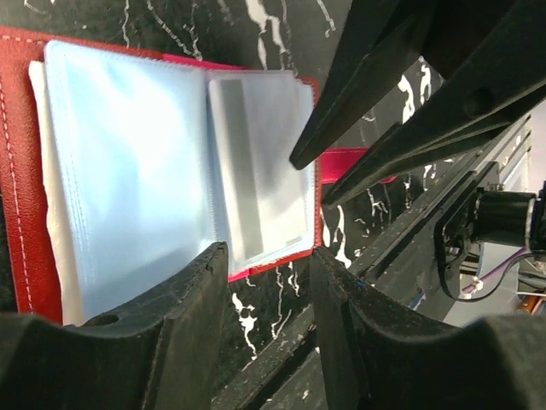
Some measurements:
Q1. How far does the camera sit from the spot at [270, 196]?
A1. The spot at [270, 196] sits about 19.4 cm away.

Q2. Please give distance of the spot at [256, 160] from the spot at [196, 266].
A2. Close to 8.3 cm.

Q3. What's the depth of the spot at [277, 248] in this frame?
A3. Roughly 19.9 cm.

